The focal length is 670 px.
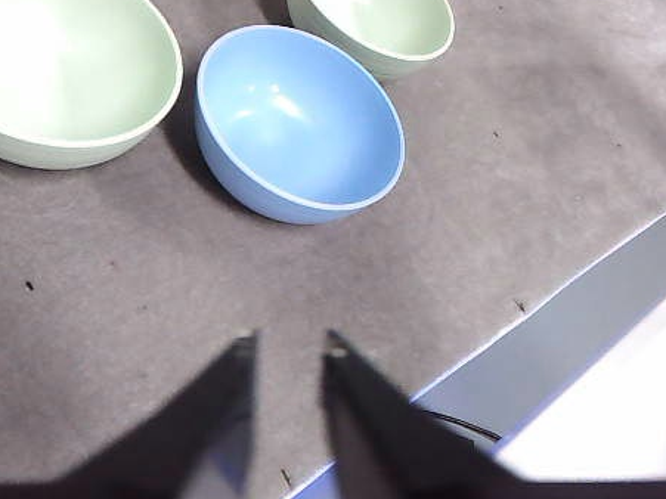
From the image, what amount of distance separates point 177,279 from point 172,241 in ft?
0.081

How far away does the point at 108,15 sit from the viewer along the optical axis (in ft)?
1.266

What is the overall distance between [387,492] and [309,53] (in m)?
0.396

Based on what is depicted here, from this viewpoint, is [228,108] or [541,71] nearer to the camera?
[228,108]

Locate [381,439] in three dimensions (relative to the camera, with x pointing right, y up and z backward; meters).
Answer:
(0.006, -0.025, -0.090)

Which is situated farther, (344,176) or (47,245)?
(344,176)

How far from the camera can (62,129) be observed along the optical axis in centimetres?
37.2

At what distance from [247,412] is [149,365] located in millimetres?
236

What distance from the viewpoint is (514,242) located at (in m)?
0.517

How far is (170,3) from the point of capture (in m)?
0.473

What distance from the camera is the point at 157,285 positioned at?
36.0 centimetres

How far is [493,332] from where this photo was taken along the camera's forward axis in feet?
1.511

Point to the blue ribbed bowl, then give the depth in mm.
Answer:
(299, 120), 458 mm

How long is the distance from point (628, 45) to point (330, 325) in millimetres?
581

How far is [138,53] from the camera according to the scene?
38.7 centimetres

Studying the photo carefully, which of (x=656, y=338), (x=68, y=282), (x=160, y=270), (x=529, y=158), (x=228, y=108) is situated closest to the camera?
(x=68, y=282)

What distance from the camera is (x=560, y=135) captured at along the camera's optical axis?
0.623m

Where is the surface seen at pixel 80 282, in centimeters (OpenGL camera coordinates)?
(-13.0, -1.7, -34.0)
